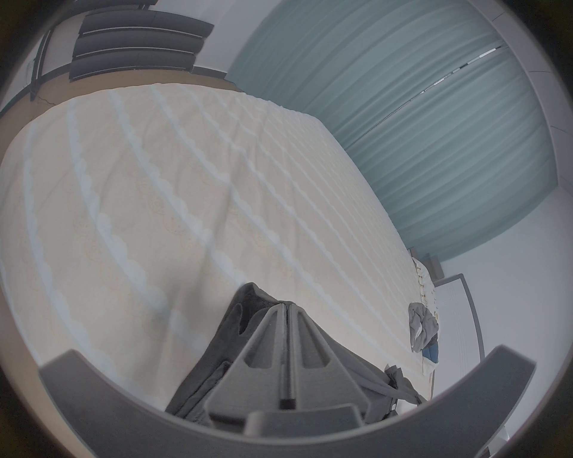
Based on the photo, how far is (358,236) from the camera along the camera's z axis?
44.6 centimetres

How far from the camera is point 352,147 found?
1247 millimetres

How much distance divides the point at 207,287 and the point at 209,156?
186 mm

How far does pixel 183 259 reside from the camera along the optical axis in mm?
132

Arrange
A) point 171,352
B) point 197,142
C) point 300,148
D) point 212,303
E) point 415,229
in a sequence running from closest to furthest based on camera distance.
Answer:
point 171,352 < point 212,303 < point 197,142 < point 300,148 < point 415,229

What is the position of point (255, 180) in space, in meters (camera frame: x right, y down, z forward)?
(-0.051, -0.080, 0.248)

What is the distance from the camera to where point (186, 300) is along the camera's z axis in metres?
0.119

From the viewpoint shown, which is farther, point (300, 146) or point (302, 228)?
point (300, 146)

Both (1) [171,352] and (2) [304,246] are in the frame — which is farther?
(2) [304,246]

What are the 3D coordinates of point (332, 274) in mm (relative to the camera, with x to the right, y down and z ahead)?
(87, 85, 278)

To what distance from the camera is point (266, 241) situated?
0.211m

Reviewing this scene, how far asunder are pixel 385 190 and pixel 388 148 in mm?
391

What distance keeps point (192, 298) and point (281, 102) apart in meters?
1.808

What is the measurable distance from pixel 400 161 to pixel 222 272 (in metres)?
1.569

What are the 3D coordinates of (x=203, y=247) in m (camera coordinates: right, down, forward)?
(-0.086, 0.019, 0.151)

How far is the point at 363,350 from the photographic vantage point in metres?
0.246

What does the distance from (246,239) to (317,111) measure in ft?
5.078

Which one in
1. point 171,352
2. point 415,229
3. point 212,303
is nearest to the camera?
point 171,352

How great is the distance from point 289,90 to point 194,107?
59.94 inches

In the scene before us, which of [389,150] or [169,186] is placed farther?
[389,150]

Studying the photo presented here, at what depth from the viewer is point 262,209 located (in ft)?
0.760

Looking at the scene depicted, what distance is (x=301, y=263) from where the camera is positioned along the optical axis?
0.780 feet

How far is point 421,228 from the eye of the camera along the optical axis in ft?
4.255
